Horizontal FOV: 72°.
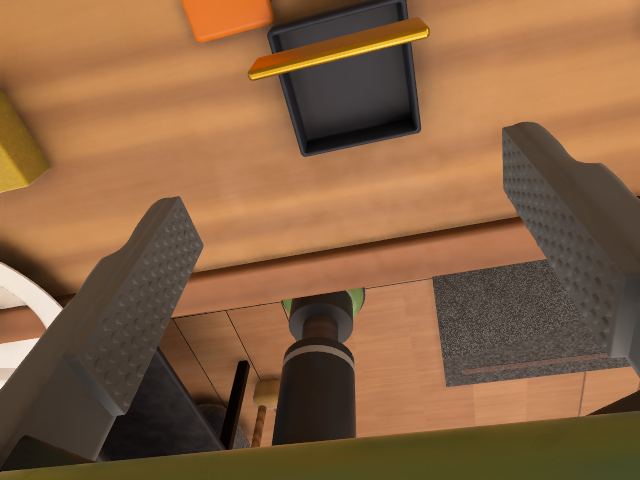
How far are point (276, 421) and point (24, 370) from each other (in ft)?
1.758

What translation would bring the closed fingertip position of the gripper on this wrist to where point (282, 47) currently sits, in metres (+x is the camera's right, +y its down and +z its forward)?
(-0.029, -0.101, 0.120)

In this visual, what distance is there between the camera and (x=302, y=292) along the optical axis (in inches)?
14.54

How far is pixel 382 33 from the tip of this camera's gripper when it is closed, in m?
0.091

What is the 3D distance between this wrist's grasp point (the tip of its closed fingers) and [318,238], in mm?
204

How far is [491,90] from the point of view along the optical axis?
0.912 feet

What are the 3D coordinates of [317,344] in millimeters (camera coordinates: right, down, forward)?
(-4, 155, 647)

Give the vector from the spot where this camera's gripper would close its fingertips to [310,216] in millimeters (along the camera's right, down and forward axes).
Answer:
(-13, -3, 192)

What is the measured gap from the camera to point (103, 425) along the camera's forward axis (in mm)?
100

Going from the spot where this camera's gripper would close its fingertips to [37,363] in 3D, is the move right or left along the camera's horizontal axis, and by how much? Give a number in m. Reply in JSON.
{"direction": "left", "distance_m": 0.065}

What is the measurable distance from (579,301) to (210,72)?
254 mm

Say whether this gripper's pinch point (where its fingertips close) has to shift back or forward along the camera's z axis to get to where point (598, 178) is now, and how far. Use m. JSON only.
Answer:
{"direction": "back", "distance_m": 0.050}

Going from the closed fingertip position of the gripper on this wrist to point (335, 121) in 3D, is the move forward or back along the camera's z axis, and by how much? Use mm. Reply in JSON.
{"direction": "forward", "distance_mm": 145}

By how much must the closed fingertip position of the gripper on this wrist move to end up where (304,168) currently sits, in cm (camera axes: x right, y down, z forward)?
(-1.7, -3.6, 16.9)

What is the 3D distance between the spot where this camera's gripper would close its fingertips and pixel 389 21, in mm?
161

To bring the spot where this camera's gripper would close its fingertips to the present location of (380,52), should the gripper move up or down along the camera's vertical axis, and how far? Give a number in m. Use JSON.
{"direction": "up", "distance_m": 0.098}

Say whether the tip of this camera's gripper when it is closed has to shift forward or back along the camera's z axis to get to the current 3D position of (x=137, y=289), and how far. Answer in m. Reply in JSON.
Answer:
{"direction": "back", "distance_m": 0.029}

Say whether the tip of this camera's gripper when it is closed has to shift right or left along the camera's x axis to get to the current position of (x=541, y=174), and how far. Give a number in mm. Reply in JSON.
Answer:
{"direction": "right", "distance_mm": 47}

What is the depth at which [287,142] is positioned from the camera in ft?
0.996

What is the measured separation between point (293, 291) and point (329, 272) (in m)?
0.037
